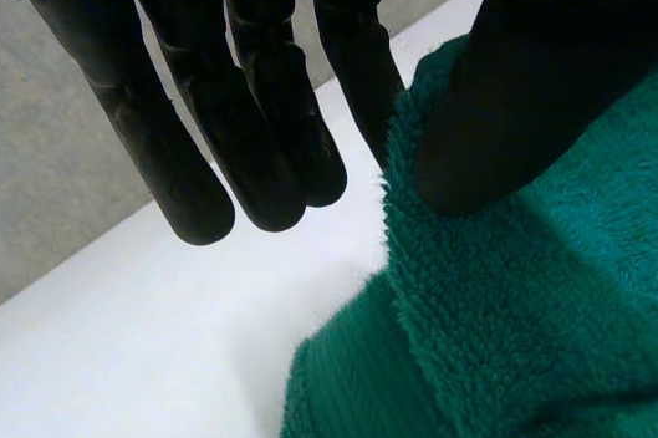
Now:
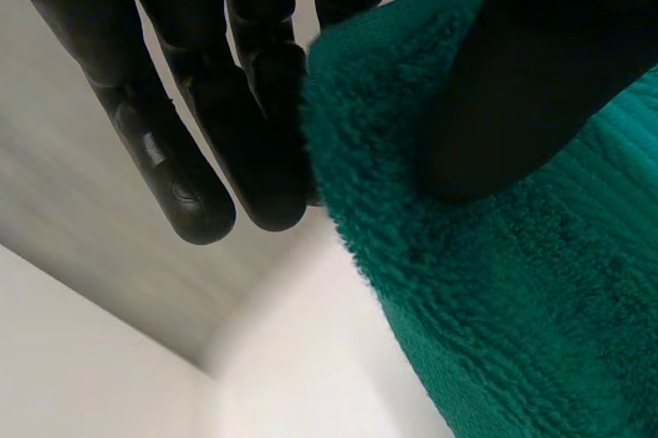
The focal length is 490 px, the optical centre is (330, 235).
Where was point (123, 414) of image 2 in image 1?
out of view
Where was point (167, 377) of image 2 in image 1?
out of view
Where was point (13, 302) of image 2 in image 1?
out of view
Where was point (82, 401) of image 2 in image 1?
out of view
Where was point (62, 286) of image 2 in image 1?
out of view
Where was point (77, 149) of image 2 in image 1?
out of view
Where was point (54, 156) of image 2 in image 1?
out of view
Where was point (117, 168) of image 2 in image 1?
out of view
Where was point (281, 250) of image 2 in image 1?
[52, 239]
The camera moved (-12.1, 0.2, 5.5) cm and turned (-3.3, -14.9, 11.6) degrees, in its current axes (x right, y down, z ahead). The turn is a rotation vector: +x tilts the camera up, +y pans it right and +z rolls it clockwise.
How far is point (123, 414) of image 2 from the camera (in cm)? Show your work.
In image 1: out of view, so can't triangulate
Depth by eye ≈ 48.1 cm
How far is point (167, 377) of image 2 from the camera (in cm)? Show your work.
In image 1: out of view, so can't triangulate
Depth by eye ≈ 58.5 cm
